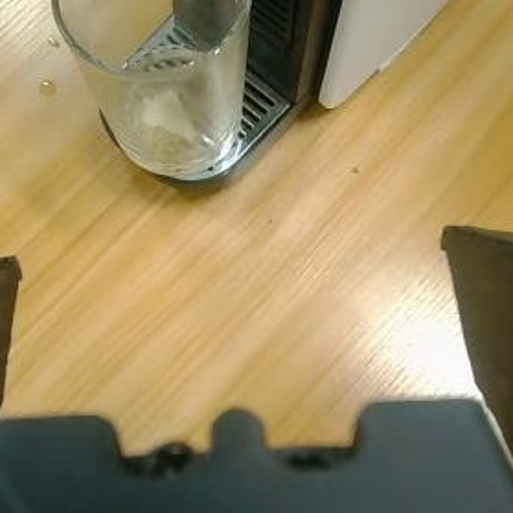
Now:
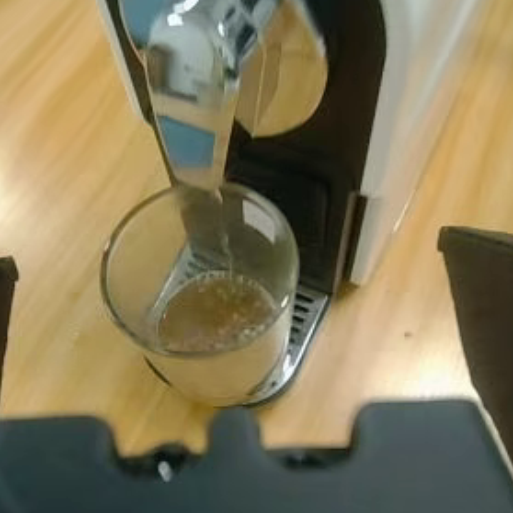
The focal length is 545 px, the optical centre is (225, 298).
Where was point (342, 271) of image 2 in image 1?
[311, 82]
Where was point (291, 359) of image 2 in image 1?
[233, 151]
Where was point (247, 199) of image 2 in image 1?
out of view
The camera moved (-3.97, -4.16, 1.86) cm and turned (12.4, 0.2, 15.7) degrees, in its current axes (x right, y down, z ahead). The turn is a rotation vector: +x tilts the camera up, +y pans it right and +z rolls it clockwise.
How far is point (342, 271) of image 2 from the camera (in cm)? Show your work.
In image 1: (311, 82)
Lens distortion: small
Corrected for the turn = (311, 82) rotated by (-12.4, -0.2, -15.7) degrees = (261, 195)
Parallax in x = 261 - 342 = -81 px
Pixels from centre = 261 - 225 = 36 px
Depth = (focal length · move right - pixels from centre · move ahead) / parallax = (545 · (-3.97) - 36 · 1.86) / (-81) = (-2163.65 - 66.96) / (-81) = -2230.61 / (-81) = 27.5 cm
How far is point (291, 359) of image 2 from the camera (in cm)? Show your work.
In image 1: (233, 151)
Lens distortion: small
Corrected for the turn = (233, 151) rotated by (-12.4, -0.2, -15.7) degrees = (208, 274)
Parallax in y = 274 - 359 = -85 px
Pixels from centre = 274 - 298 = -24 px
Depth = (focal length · move down - pixels from centre · move ahead) / parallax = (545 · (-4.16) - (-24) · 1.86) / (-85) = (-2267.2 - (-44.64)) / (-85) = -2222.56 / (-85) = 26.1 cm
